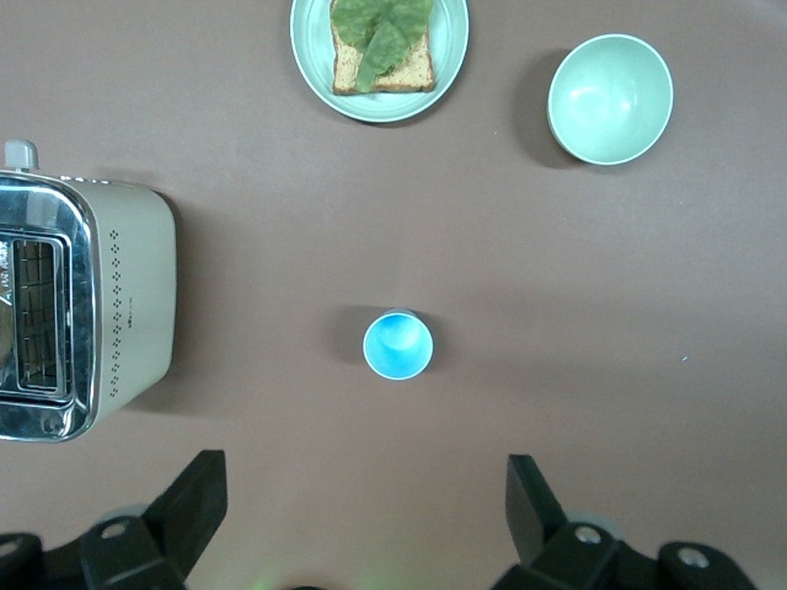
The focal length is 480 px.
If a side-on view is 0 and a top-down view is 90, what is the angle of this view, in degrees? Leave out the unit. 80
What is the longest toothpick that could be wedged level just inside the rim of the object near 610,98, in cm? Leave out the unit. 13
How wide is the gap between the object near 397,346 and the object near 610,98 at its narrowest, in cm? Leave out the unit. 26
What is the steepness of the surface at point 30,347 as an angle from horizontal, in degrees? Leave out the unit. 35
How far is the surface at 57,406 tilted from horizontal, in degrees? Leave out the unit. 4
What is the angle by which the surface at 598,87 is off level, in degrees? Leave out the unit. 12
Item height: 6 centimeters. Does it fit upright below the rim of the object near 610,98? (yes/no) No.
